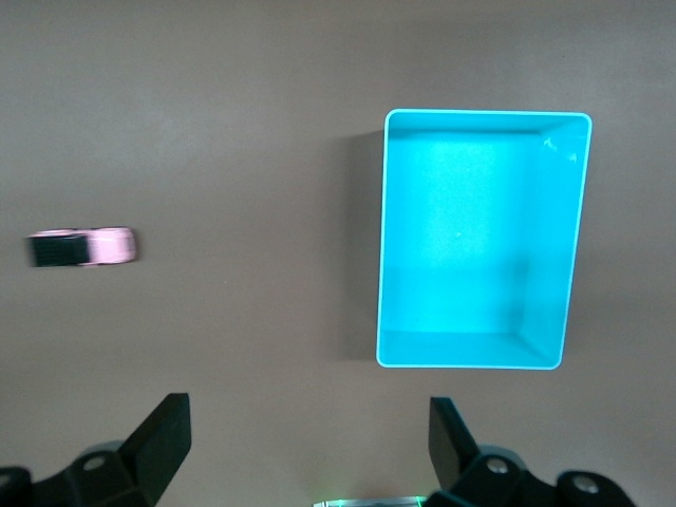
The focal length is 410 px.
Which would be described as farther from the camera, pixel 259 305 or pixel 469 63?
pixel 259 305

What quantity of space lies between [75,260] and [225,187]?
0.250 meters

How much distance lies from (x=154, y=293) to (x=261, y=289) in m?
0.163

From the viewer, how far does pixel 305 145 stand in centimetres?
57.5

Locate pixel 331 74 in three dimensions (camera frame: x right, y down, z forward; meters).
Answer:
(-0.013, -0.247, 0.557)

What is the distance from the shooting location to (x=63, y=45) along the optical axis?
1.812 ft

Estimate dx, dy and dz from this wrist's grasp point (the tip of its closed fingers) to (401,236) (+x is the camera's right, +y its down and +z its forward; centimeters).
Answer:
(10.0, -8.8, 43.4)

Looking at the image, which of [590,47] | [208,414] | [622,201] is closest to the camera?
[590,47]

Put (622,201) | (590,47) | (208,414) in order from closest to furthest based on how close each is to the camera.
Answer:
(590,47) < (622,201) < (208,414)

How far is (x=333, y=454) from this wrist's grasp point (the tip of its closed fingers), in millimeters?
569

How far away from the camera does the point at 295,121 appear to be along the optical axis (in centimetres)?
56.9

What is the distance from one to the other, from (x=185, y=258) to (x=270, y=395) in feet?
0.828

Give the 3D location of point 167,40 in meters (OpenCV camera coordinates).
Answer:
(-0.235, -0.291, 0.550)

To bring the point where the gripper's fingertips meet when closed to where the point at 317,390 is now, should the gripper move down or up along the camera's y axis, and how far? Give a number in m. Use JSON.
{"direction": "down", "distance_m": 0.154}

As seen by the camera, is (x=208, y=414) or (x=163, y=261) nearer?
(x=163, y=261)

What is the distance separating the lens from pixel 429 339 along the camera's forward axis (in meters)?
0.602

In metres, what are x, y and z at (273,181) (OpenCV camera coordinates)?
(-0.097, -0.106, 0.584)

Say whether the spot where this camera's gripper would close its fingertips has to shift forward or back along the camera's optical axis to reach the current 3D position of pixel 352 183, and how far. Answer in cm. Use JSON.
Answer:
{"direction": "forward", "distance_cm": 42.0}

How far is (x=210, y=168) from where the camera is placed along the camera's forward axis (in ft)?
1.910

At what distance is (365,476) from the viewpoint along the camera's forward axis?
67.3 cm

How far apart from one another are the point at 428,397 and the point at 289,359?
22.7cm

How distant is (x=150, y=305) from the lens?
0.621m

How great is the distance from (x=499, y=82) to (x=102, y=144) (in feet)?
1.841

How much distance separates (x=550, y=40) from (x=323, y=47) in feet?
1.004

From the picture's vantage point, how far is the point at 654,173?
57.6cm

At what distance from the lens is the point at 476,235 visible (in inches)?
23.46

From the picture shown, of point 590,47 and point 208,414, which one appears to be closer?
point 590,47
